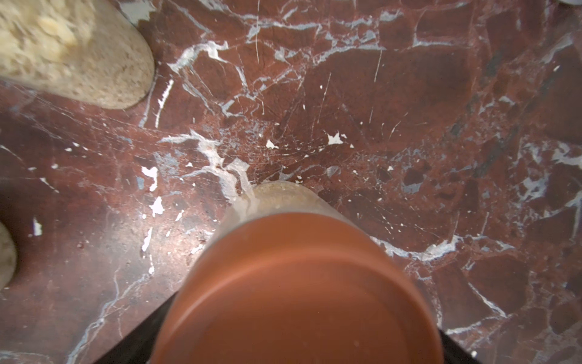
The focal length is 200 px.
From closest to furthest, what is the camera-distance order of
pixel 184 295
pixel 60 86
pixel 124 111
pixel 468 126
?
1. pixel 184 295
2. pixel 60 86
3. pixel 124 111
4. pixel 468 126

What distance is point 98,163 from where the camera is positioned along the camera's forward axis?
145mm

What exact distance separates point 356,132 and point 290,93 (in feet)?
0.193

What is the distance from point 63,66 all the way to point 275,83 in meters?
0.110

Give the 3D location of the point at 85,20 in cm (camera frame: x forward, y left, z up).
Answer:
(8.9, 8.6, 6.6)

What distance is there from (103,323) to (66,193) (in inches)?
3.86

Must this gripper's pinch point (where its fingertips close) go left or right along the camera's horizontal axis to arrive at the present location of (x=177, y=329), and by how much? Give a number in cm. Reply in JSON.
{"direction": "left", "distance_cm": 2.6}

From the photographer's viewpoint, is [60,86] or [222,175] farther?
[222,175]

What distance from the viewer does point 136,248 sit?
0.509 feet

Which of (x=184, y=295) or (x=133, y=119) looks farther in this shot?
(x=133, y=119)

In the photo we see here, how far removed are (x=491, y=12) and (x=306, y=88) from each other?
0.155 metres

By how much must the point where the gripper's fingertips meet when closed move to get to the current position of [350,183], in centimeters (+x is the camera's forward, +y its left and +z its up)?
(7.0, -5.3, 5.0)

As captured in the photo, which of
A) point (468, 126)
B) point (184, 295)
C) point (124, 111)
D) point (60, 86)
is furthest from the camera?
point (468, 126)

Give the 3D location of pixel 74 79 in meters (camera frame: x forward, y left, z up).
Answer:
(0.096, 0.098, 0.045)

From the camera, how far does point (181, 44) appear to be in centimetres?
14.0

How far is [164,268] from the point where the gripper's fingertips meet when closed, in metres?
0.114

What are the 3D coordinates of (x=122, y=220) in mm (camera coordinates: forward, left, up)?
(151, 120, -25)

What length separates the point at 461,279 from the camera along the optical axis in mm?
189

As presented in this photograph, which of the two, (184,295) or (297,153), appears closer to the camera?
(184,295)

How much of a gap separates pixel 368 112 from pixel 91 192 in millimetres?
212

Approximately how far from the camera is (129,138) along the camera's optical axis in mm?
145

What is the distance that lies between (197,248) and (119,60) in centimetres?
12.2

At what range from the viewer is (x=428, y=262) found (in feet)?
0.599

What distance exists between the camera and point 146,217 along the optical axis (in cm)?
15.3

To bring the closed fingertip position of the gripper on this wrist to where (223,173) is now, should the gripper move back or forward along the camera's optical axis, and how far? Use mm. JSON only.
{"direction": "forward", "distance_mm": 59}

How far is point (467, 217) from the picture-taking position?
181 millimetres

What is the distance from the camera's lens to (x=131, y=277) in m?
0.158
